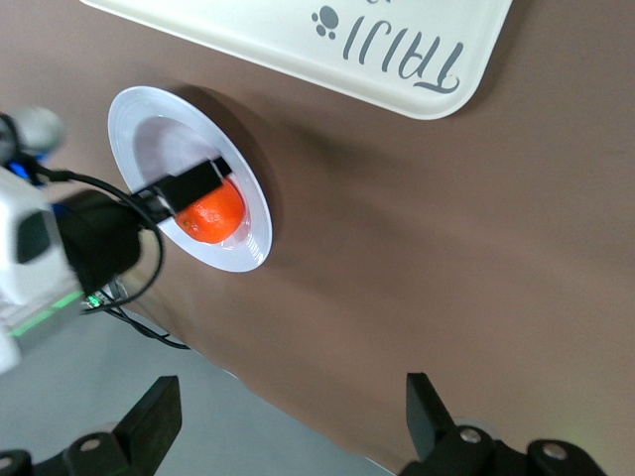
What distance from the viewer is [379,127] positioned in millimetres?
282

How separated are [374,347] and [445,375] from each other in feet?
0.282

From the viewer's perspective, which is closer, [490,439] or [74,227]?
[490,439]

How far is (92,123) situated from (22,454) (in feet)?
1.627

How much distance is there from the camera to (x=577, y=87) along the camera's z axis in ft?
0.674

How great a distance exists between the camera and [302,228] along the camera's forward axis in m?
0.400

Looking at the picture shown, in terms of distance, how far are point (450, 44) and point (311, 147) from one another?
0.139 m

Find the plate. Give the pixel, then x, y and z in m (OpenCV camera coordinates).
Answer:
(134, 109), at (-0.179, -0.125, 0.368)

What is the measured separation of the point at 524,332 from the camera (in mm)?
328

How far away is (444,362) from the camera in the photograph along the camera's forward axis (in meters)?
0.410

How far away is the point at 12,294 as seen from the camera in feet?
0.693

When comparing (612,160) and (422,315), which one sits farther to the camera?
(422,315)

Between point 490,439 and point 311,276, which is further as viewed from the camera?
point 311,276

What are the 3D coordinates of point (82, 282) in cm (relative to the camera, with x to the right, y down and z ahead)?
(-15.8, 2.8, 25.4)

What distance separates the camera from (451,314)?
1.184 feet

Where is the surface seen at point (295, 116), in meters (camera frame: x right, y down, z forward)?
(-0.020, -0.102, 0.317)

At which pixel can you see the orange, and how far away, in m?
(213, 213), 0.378 m

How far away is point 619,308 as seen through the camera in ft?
0.882

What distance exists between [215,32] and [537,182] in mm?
262
